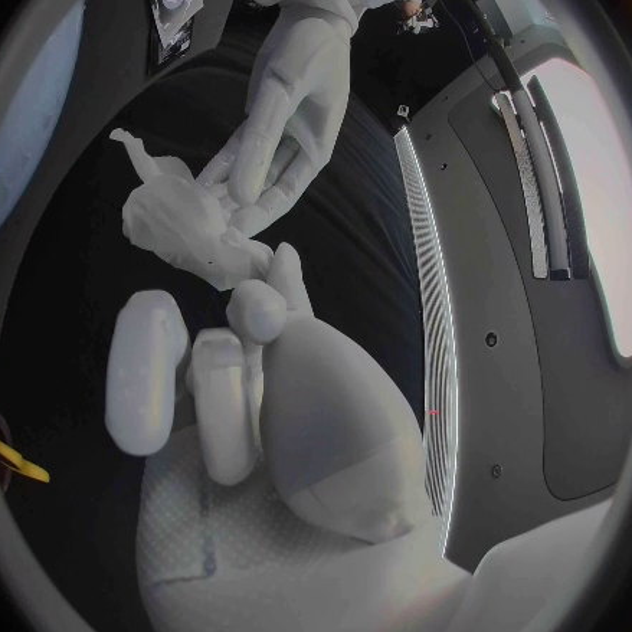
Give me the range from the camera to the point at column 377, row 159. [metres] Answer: Looks like 1.55 meters.
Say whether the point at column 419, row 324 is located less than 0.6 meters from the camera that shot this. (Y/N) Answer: N
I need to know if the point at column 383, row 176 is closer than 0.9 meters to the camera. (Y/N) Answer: N
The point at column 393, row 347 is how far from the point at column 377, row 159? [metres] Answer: About 1.42 meters, straight-line.
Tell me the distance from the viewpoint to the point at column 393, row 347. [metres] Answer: Maybe 1.06 meters.
